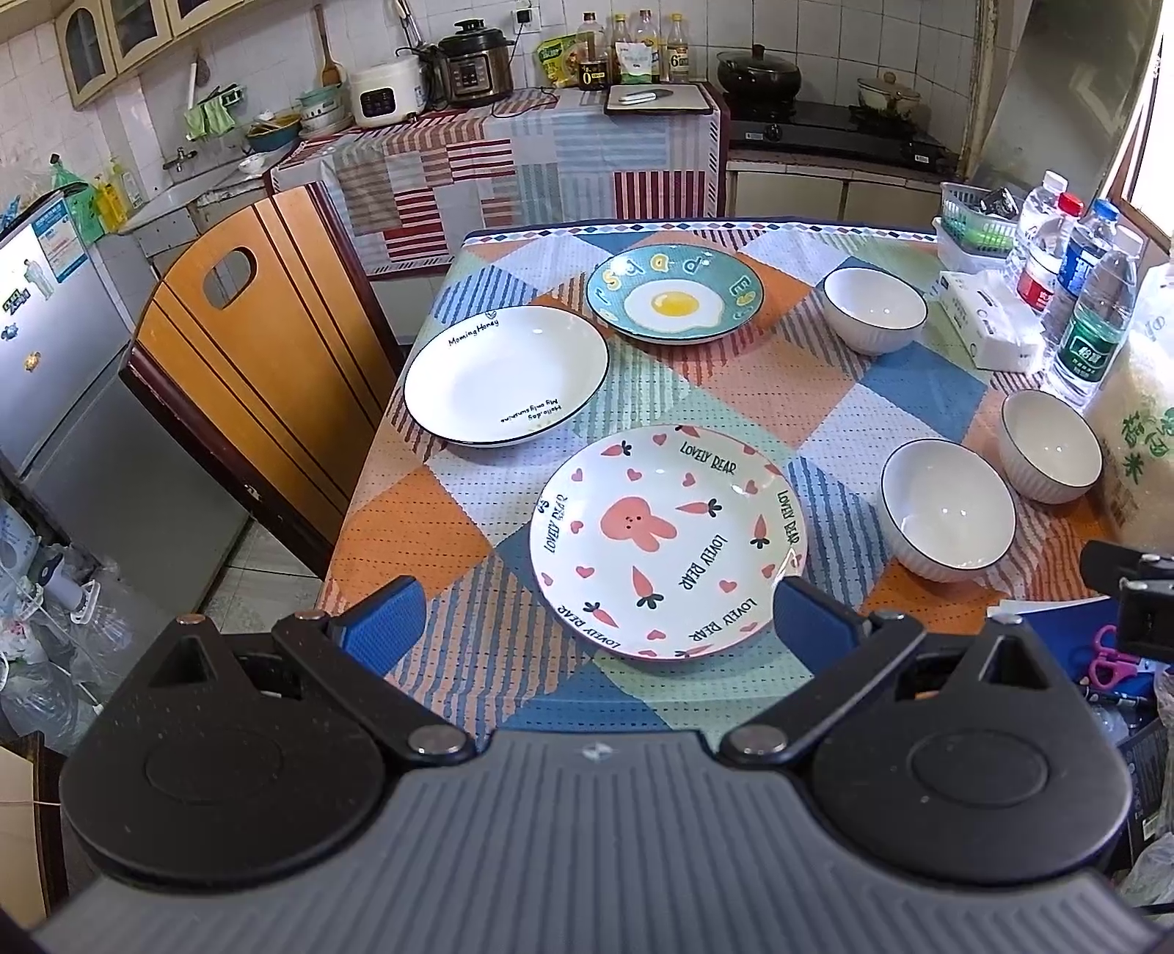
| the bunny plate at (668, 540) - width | 0.200 metres |
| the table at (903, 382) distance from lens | 0.507 metres |
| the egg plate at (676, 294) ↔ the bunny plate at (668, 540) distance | 0.335 metres |
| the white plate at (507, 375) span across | 0.204 metres |
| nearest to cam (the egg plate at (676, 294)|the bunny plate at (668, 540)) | the bunny plate |
